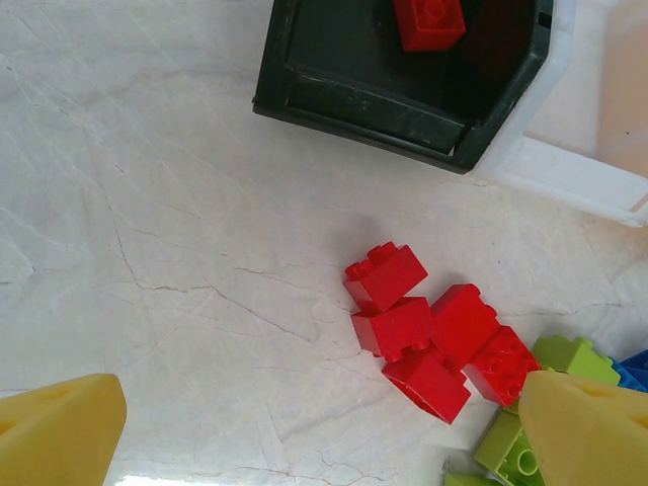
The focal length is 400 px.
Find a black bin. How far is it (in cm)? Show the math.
Position in the image: (336, 76)
Edge pixels: (257, 86), (528, 86)
Size in the image = 528 - 257 = 271 px
Actual size ≈ 12.5 cm
Distance = focal length × actual size / size in the image = 400 × 12.5 / 271 = 18.5 cm
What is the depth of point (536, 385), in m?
0.088
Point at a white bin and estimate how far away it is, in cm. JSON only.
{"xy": [572, 142], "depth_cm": 26.9}
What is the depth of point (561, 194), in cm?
22.7
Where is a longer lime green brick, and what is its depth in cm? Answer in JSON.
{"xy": [574, 358], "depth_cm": 21.3}
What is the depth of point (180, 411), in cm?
19.4
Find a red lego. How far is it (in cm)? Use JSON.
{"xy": [379, 280], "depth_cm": 19.4}
